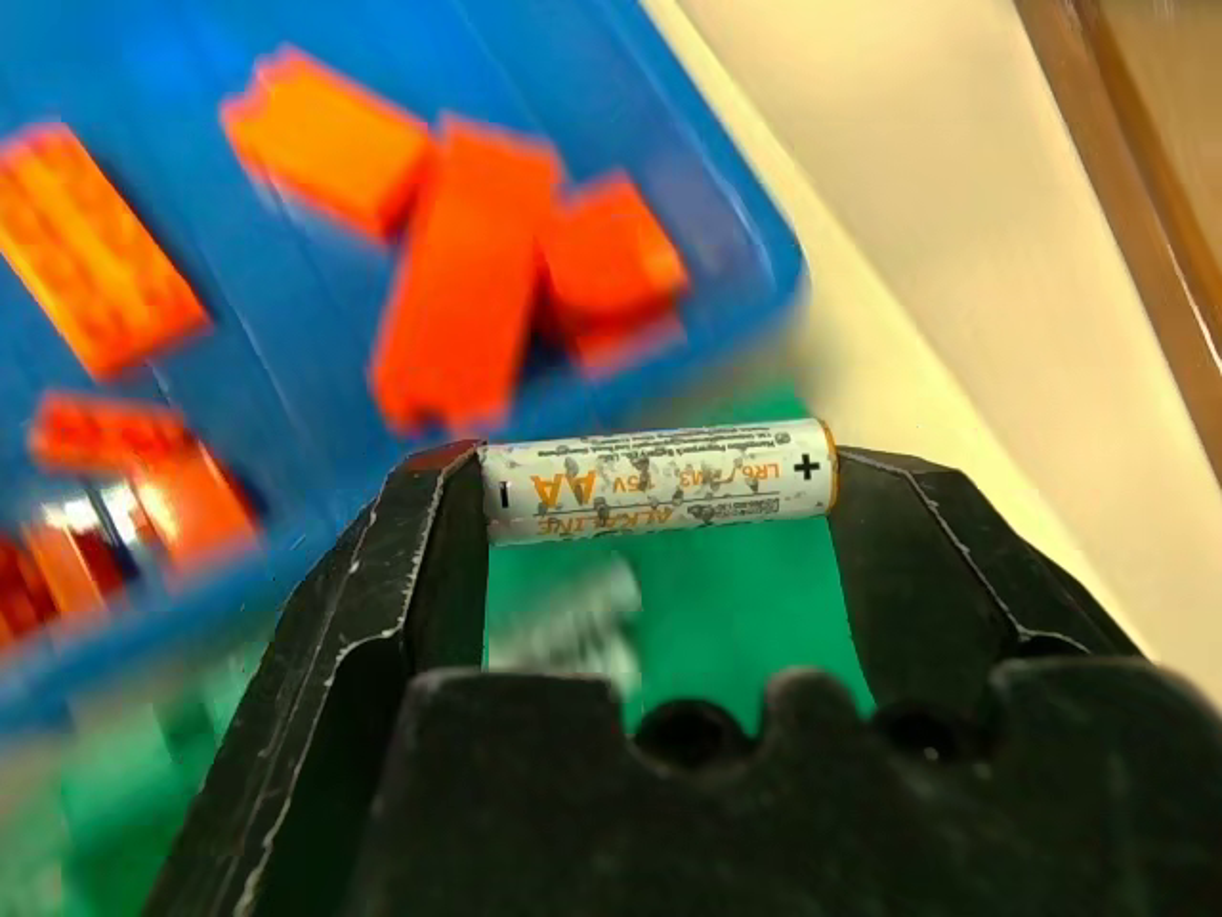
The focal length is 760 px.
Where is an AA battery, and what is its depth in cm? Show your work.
Pixel: (659, 486)
Endpoints: (485, 497), (835, 465)
Span in pixels = sqrt((835 - 485)^2 + (497 - 465)^2) = 351 px
True span: about 4.7 cm
Depth = focal length * true span / span in pixels = 760 * 4.7 / 351 = 10.2 cm
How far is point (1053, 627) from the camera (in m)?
0.062
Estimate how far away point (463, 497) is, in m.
0.093
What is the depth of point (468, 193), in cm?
18.4
